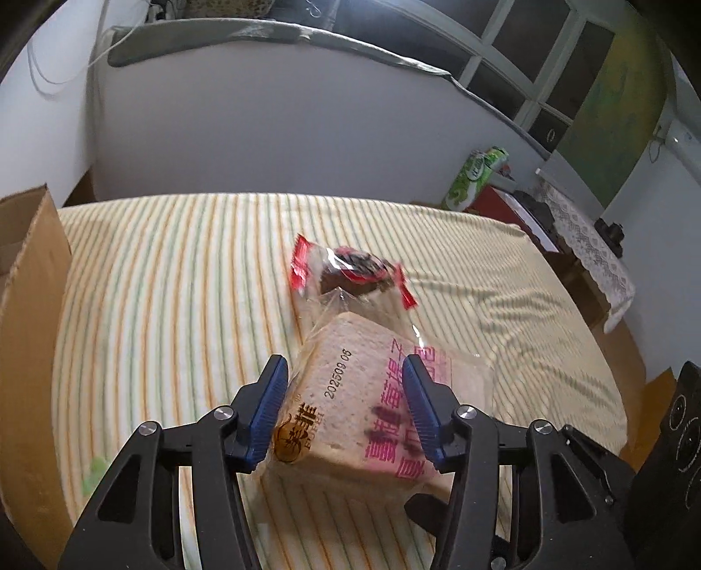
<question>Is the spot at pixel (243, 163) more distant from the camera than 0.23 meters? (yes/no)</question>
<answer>yes</answer>
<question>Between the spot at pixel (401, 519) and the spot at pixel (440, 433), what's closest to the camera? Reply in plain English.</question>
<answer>That's the spot at pixel (440, 433).</answer>
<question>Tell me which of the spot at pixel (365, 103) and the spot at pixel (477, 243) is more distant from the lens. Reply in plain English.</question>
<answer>The spot at pixel (365, 103) is the more distant one.</answer>
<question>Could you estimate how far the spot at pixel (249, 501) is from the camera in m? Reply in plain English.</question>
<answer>Around 0.091 meters.</answer>
